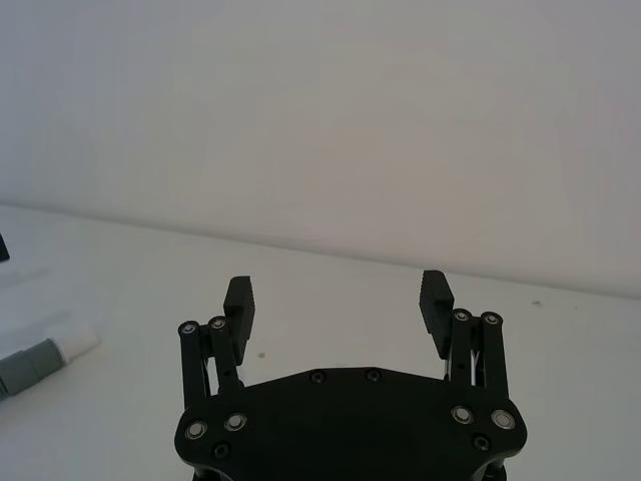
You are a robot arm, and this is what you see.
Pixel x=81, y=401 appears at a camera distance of 28.4cm.
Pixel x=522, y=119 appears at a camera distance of 38.4cm.
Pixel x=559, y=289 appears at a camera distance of 42.5cm.
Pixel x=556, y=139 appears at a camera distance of 38.6cm.
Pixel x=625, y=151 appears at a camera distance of 37.7cm.
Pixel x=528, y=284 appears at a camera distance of 45.6cm.
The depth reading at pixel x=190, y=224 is 54.9cm.
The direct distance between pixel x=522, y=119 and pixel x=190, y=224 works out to 42.6cm.
